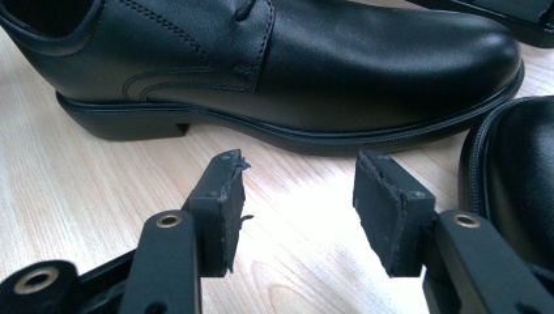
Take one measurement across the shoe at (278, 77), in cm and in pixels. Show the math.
Actual size ~ 26.7 cm
Endpoints: (43, 77), (521, 77)
Apparent size = 521 - 43 = 478 px
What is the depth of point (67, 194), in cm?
19.3
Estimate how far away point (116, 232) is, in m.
0.172
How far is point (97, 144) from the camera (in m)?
0.212
